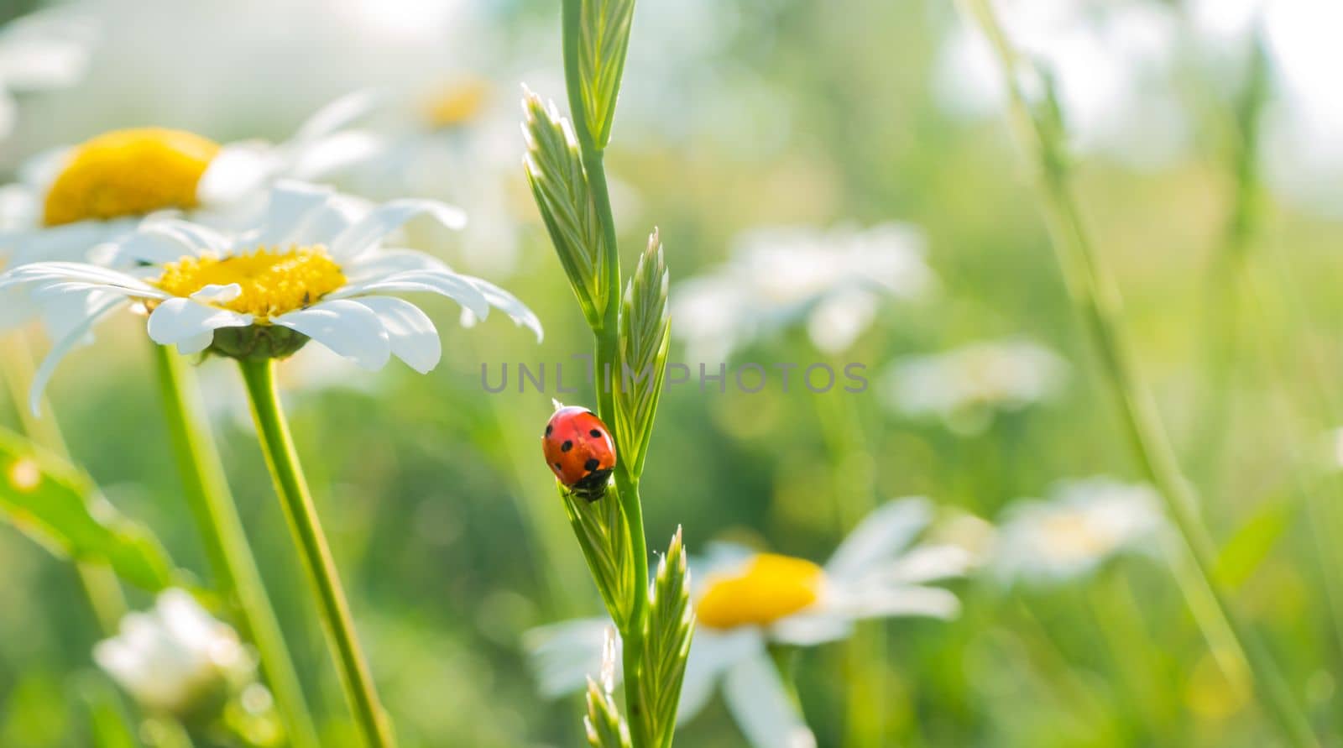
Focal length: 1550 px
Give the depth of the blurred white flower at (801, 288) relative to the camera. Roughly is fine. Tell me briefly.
In camera coordinates, the blurred white flower at (801, 288) has a depth of 11 in.
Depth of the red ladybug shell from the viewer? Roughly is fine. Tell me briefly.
The estimated depth of the red ladybug shell from the camera is 4 in.
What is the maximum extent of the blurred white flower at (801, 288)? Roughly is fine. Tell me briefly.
The overall length of the blurred white flower at (801, 288) works out to 2 in.
